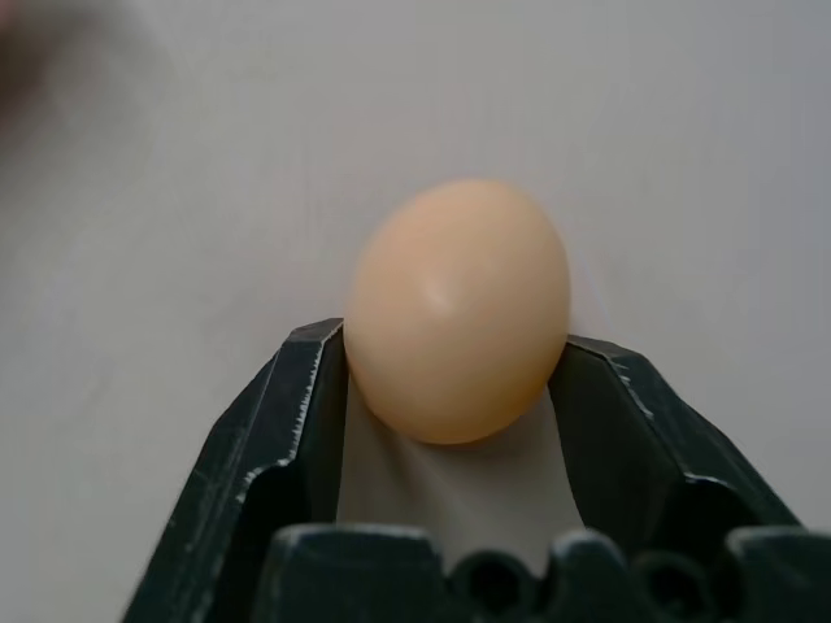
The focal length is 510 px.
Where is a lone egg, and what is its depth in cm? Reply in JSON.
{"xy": [456, 309], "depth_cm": 7.8}
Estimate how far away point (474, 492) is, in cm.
9.7
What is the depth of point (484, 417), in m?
0.08
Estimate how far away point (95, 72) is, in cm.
12.4
